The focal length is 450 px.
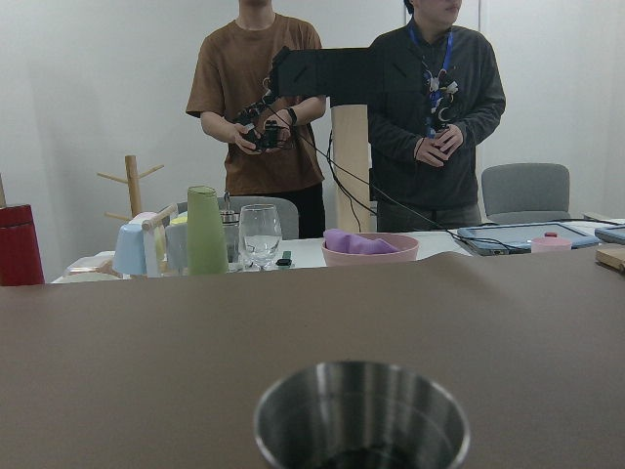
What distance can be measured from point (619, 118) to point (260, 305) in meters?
2.948

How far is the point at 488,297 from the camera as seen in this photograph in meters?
0.571

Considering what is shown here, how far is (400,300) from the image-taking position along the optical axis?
57.4 centimetres

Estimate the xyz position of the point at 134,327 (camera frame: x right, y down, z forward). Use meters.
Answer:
(-0.208, 0.106, 0.529)

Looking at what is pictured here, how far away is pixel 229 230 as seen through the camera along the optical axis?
91.9 cm

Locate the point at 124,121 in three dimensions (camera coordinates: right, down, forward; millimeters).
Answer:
(-1011, -620, 2438)

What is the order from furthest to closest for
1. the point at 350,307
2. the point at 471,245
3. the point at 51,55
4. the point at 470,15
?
the point at 470,15, the point at 51,55, the point at 471,245, the point at 350,307

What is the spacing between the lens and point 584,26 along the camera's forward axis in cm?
258.1

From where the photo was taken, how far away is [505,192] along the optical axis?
2323mm

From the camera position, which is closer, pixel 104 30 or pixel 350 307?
pixel 350 307

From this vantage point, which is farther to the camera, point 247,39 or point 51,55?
point 51,55

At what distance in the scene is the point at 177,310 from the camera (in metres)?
0.576

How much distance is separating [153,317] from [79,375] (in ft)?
0.457

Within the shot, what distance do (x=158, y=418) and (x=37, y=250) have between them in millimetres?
538

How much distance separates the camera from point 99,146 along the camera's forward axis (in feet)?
8.041

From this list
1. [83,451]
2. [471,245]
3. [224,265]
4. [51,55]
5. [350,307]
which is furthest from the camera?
[51,55]

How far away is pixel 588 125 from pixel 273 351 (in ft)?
9.565

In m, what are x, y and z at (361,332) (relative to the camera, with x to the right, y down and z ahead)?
(0.052, 0.102, 0.485)

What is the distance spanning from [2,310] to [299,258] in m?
0.710

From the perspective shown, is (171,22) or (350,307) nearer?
(350,307)

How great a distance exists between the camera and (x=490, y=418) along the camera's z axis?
1.086 feet

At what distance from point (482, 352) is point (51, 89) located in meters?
2.620

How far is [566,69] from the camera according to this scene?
262.2cm
